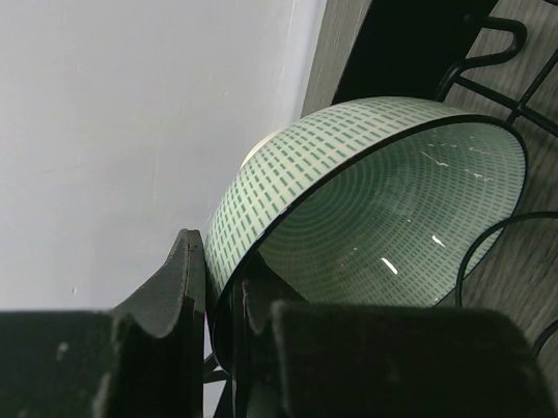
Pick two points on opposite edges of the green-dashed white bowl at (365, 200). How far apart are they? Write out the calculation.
Actual size ≈ 10.3 cm
Opposite edges: (205, 252), (525, 167)
Apparent size = √((525 − 205)² + (252 − 167)²) = 331 px
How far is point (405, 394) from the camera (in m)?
0.030
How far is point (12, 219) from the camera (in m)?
0.332
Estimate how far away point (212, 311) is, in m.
0.105
